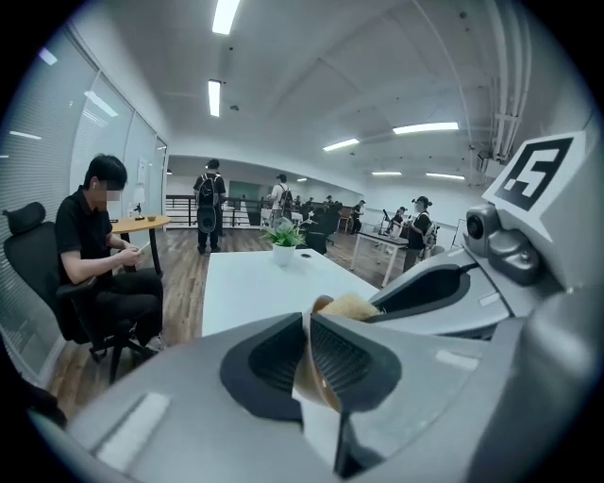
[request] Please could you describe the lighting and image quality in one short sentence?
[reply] The room is lit by bright ceiling lights, and the wide fisheye view is slightly soft with dark corners.
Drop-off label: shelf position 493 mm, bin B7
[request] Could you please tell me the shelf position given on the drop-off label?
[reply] 493 mm
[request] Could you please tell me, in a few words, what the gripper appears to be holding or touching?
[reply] A tan and brownish object
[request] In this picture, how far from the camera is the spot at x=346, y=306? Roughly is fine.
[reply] Around 104 mm.
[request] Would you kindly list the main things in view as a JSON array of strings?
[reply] ["robot gripper", "white table", "potted plant", "seated person", "office chair", "round wooden table", "standing people", "backpack", "railing", "ceiling lights", "black and white marker"]
